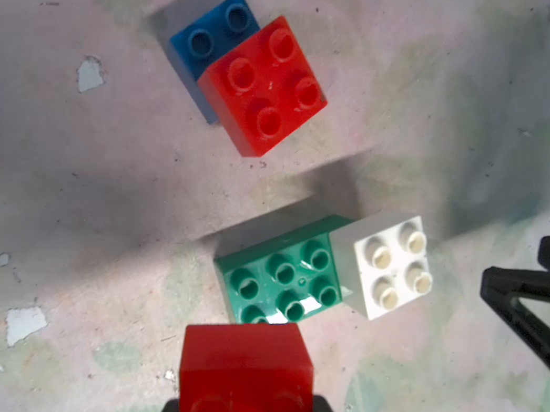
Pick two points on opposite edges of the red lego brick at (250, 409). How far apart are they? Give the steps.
Real size: about 3.0 cm
Edges: (180, 409), (312, 409)
Size in pixels = 312 - 180 = 132 px
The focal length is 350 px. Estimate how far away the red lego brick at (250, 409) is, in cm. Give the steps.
Depth = focal length * real size / size in pixels = 350 * 3.0 / 132 = 8.0 cm
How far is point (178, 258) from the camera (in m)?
0.151
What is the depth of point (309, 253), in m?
0.144
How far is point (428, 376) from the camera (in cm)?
20.0
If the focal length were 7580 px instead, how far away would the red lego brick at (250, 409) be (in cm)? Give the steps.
Depth = focal length * real size / size in pixels = 7580 * 3.0 / 132 = 172.3 cm
